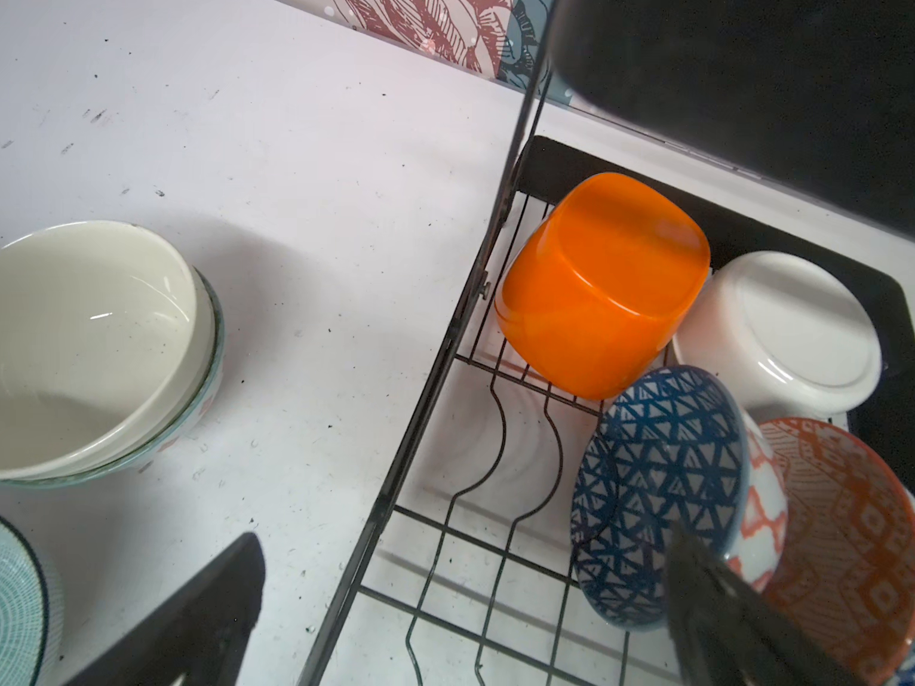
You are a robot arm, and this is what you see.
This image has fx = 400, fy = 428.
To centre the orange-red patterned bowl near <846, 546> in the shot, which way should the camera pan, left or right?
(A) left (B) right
(B) right
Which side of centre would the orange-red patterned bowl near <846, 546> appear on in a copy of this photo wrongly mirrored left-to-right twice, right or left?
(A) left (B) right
(B) right
